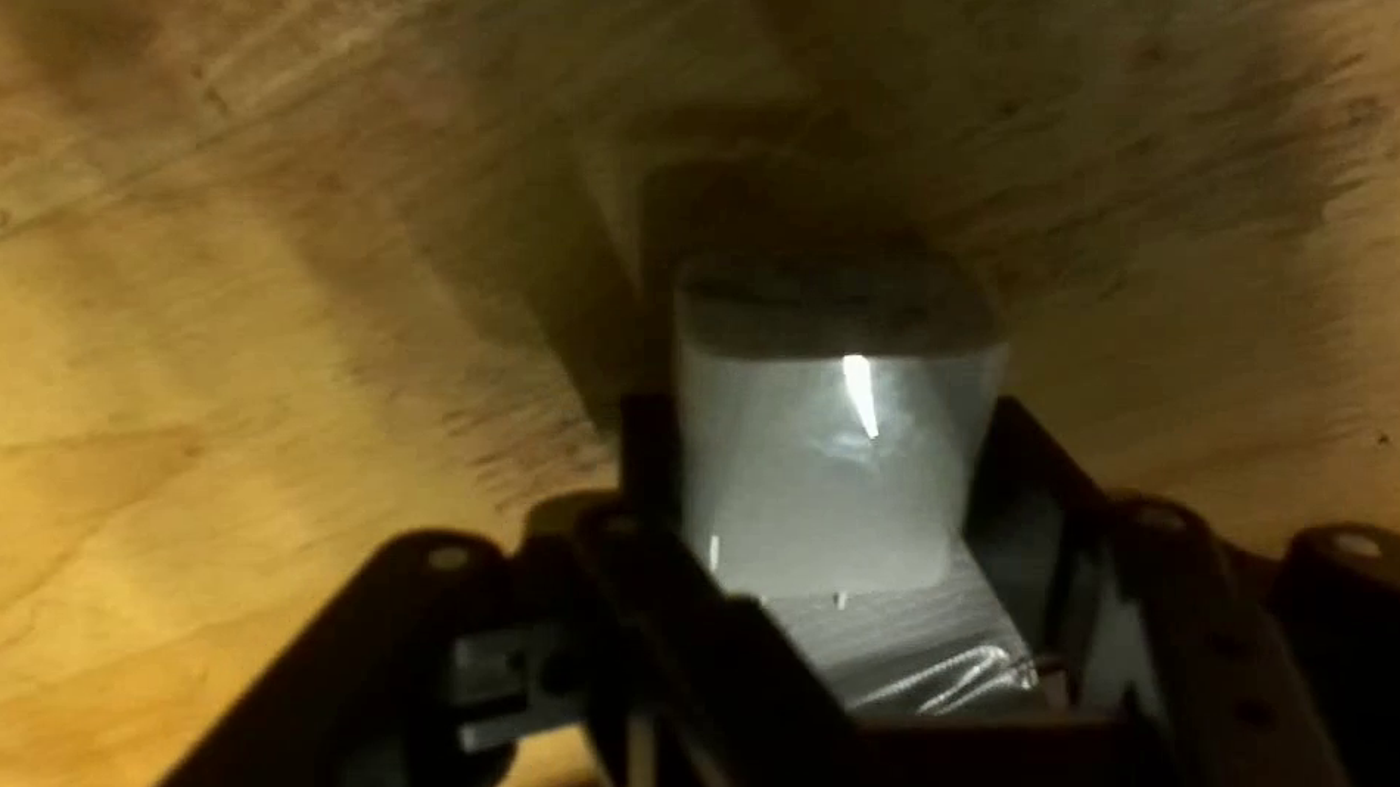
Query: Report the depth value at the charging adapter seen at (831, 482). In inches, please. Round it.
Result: It's roughly 6 inches from the lens.
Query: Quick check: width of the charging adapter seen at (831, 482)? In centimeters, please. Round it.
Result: Probably around 4 centimeters.
